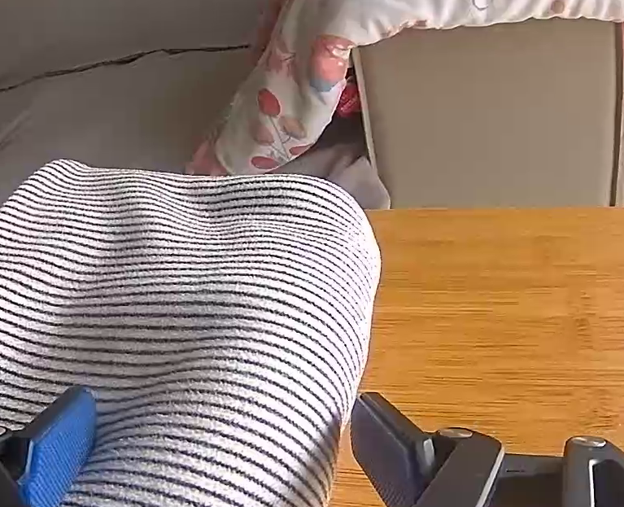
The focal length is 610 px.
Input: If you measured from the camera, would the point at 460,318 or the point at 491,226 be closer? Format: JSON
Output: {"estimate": "point at 460,318"}
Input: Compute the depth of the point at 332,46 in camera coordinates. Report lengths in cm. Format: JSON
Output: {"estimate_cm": 44.6}
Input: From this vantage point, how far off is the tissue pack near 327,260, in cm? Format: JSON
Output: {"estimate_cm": null}
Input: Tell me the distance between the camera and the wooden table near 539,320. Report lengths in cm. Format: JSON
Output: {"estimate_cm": 24.2}
